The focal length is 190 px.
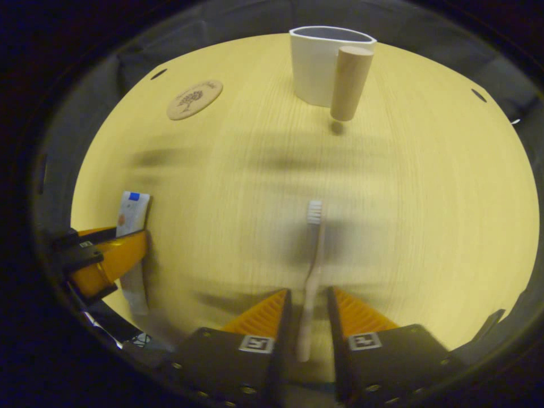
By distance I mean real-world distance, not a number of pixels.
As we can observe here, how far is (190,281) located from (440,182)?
279 millimetres

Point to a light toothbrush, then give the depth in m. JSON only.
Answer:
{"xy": [311, 289], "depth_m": 0.129}

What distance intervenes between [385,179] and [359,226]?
0.181ft

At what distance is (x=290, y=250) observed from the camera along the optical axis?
0.14 metres

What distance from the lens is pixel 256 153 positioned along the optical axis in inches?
6.51

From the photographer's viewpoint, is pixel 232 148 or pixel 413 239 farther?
pixel 232 148

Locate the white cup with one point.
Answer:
(318,65)

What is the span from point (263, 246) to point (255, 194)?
0.05m

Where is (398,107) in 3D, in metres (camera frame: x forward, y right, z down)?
(0.150, 0.144, -0.137)

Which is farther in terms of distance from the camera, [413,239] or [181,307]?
[181,307]

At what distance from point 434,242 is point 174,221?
0.26 meters

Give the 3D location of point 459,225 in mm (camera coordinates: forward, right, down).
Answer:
(111, 192, 25)

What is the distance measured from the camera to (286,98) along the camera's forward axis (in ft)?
0.58

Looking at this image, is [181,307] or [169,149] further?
[169,149]

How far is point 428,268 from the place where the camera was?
11.3 centimetres

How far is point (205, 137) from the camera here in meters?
0.18

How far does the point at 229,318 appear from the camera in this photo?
13.7 cm

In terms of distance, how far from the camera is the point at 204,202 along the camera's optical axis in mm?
164

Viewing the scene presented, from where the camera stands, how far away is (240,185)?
16.1 centimetres
